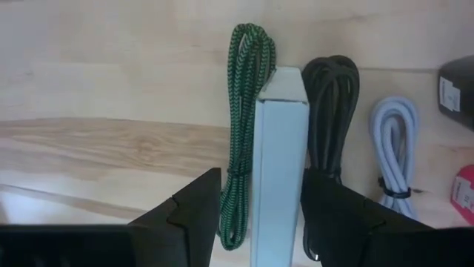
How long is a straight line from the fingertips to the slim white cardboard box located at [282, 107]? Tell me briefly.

Looks like 44 mm.

